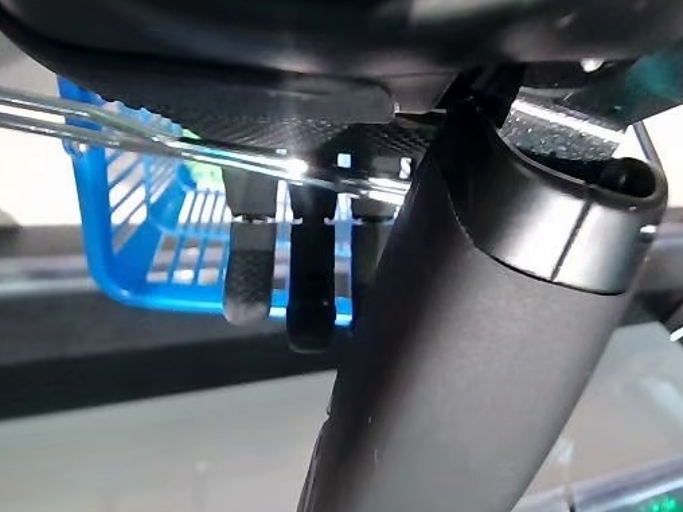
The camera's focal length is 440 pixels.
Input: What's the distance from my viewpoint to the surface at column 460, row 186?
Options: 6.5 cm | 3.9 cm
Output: 6.5 cm
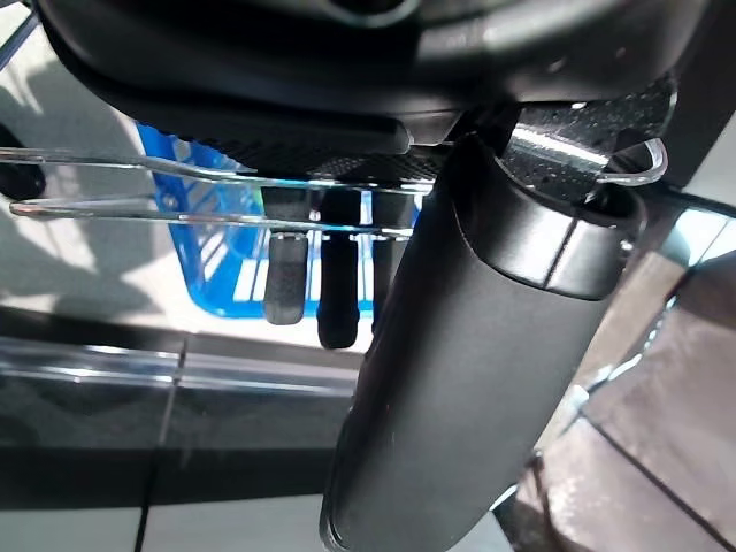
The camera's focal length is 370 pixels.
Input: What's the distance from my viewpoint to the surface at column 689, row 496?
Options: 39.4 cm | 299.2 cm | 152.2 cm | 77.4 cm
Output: 77.4 cm
